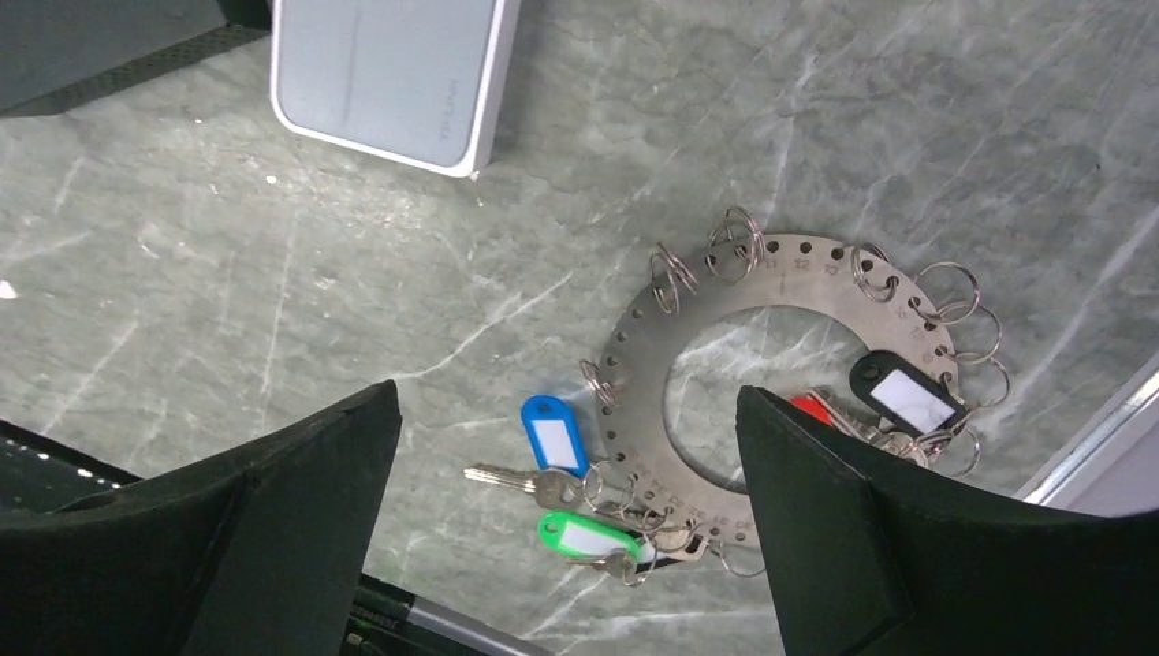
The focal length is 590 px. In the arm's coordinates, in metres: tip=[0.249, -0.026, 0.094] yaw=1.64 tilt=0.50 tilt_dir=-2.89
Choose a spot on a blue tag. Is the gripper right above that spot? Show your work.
Blue tag: at (548, 420)
Going straight down, the gripper lands at: (598, 291)
Error right in the picture ≈ -0.020 m
Error up in the picture ≈ -0.054 m
Picture right, in the arm's axes = (cos(yaw), sin(yaw)) = (cos(1.64), sin(1.64)) = (-0.069, 0.998)
Picture up, in the arm's axes = (-sin(yaw), cos(yaw)) = (-0.998, -0.069)
Move = error right × picture right + error up × picture up = -0.020 × (-0.069, 0.998) + (-0.054) × (-0.998, -0.069) = (0.055, -0.016) m
Goal = tip + move = (0.249, -0.026) + (0.055, -0.016) = (0.304, -0.042) m
Distance to move = √(0.055² + (-0.016)²) = 0.057 m
Lined up (within 0.02 m)? 0.057 ≥ 0.02, so no
